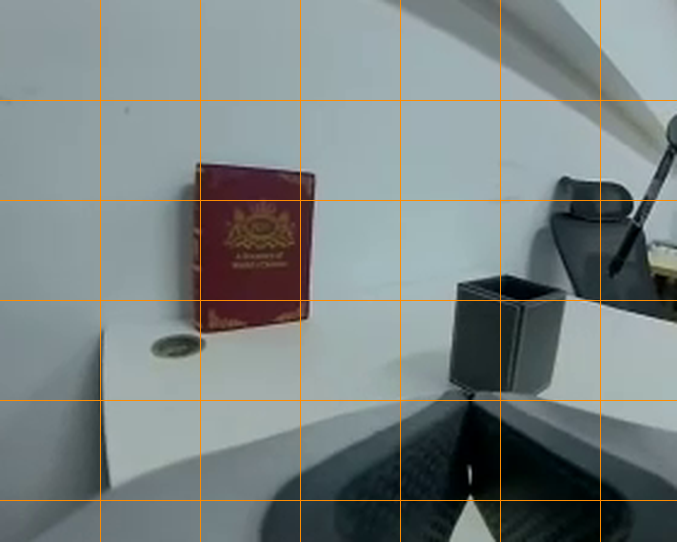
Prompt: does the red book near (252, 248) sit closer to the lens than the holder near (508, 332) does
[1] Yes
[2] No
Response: [2]

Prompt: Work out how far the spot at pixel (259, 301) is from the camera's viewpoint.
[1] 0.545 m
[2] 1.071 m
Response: [1]

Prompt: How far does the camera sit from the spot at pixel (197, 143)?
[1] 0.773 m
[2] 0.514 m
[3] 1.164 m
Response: [2]

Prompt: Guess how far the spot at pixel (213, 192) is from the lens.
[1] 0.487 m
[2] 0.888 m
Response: [1]

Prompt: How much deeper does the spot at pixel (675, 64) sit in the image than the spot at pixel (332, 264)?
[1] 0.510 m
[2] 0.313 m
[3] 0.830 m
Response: [3]

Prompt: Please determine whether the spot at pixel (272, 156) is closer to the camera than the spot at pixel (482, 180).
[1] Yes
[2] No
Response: [1]

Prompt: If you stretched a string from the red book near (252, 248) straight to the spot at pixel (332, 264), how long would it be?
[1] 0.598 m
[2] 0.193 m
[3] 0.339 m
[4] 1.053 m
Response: [2]

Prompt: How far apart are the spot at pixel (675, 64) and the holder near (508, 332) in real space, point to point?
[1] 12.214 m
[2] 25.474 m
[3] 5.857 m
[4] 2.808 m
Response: [4]

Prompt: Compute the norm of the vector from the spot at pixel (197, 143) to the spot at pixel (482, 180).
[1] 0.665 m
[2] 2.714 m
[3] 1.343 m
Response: [1]

